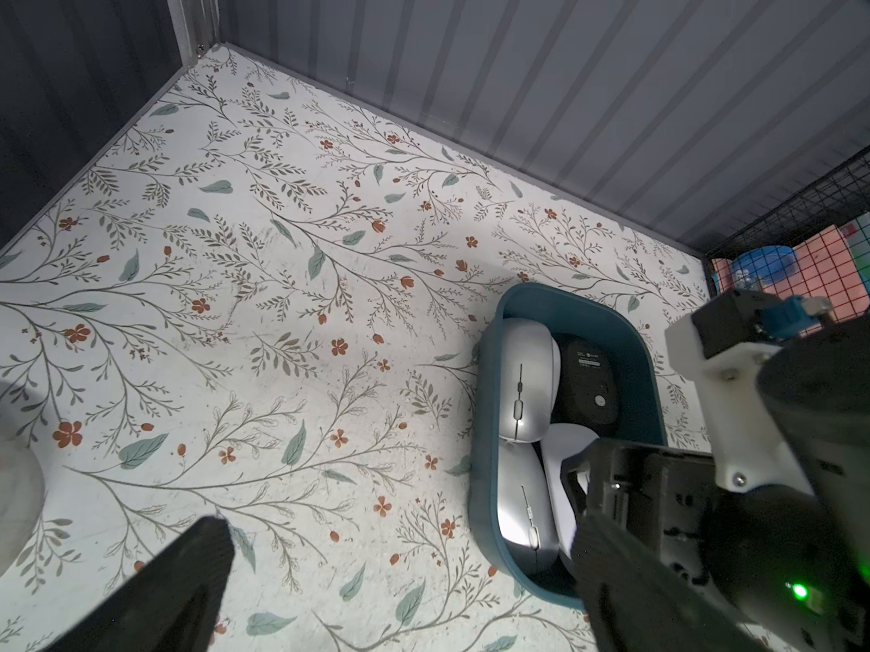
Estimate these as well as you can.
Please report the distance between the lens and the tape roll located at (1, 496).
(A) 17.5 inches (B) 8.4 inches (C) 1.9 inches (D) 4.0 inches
(B)
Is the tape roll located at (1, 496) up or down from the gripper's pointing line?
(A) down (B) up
(A)
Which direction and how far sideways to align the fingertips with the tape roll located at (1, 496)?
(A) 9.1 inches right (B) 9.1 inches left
(B)
